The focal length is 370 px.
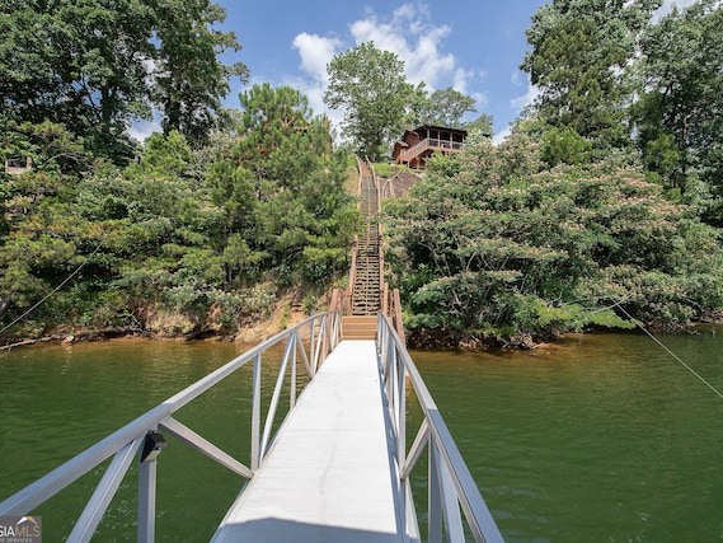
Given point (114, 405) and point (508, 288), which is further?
point (508, 288)

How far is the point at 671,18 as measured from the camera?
65.5ft

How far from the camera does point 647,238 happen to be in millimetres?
13816

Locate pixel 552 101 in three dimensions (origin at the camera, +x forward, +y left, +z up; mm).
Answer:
(22798, -11791, 10531)

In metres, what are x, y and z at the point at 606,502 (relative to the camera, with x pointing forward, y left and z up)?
(4.17, -2.78, -2.62)

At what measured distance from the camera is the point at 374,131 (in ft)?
123

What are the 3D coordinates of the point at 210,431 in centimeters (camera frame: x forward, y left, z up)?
(602, 243, -258)

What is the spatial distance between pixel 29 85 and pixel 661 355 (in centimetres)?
2663

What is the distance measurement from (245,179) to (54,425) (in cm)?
982

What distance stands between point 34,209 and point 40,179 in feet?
3.44

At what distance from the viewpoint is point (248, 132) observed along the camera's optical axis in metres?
14.9

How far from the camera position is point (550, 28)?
79.8ft

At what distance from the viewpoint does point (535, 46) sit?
26.1 meters

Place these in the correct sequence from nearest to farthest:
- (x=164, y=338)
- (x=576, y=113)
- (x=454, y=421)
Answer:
(x=454, y=421) → (x=164, y=338) → (x=576, y=113)

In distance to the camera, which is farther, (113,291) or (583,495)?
(113,291)

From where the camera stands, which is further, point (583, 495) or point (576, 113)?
point (576, 113)

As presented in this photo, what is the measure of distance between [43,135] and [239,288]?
9636mm

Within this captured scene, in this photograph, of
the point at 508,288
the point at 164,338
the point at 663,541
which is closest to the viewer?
the point at 663,541

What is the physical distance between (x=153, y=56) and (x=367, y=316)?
19.7m

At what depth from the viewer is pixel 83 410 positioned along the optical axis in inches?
276

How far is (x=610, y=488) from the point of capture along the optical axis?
443 centimetres

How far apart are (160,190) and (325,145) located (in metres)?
6.66

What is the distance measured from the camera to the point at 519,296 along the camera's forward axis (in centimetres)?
1130
